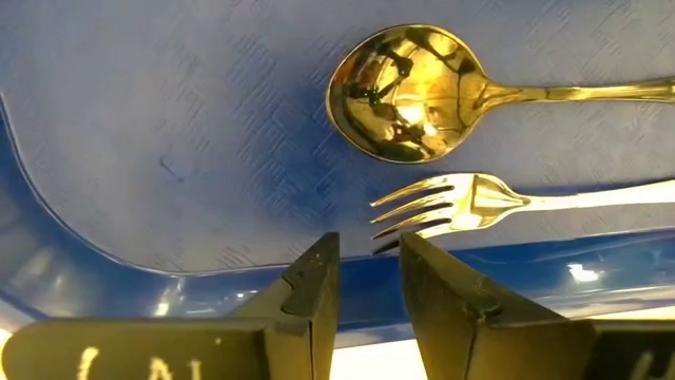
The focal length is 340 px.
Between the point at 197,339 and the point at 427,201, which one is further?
the point at 427,201

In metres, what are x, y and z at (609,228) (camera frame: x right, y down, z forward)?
(0.104, 0.013, 0.130)

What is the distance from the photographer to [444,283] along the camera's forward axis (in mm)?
71

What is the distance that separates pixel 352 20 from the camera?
0.328 feet

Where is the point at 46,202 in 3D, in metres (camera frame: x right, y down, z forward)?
(-0.089, 0.003, 0.103)

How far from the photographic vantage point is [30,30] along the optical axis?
91 millimetres

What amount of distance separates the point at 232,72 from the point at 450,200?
8.0cm

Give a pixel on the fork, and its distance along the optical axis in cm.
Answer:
(454, 206), 11.7 cm

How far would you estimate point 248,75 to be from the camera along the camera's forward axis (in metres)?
0.101

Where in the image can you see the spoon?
(406, 89)

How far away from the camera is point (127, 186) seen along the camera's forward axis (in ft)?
0.344

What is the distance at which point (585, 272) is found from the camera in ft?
0.415

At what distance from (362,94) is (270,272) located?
2.61 inches

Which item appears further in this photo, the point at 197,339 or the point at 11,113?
the point at 11,113

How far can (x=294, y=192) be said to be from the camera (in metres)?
0.112

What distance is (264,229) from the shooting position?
0.115m

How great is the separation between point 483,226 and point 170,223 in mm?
106

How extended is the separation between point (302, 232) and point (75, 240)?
71 mm
